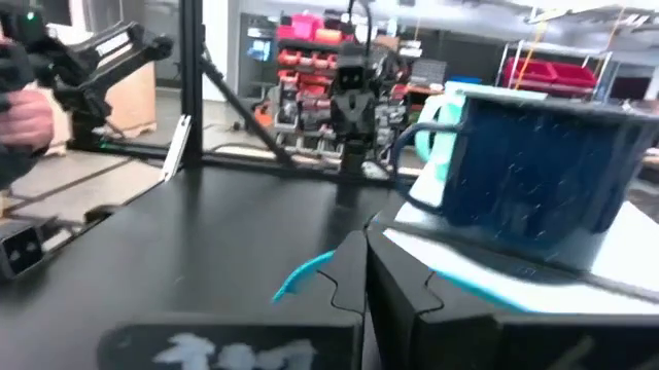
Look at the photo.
Tell me the depth offset from the spot at column 336, row 272 to the spot at column 513, row 114. Measure in inches. Round it.
about 3 inches
I want to know how far the black mug at column 535, row 171 is from the camera. Measure in inches. Round it.
about 6 inches
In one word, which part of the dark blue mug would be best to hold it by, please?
Handle
What is the direct line distance between the spot at column 186, row 44 and the spot at column 563, row 174 in inches? Round it.
about 27 inches
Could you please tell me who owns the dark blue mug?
Sorry, the photo can't show that.
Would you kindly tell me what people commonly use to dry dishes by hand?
A tea towel
At what distance from the camera does the spot at column 186, row 44 appear in inches? Round it.
about 26 inches
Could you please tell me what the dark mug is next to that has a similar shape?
A pale green mug
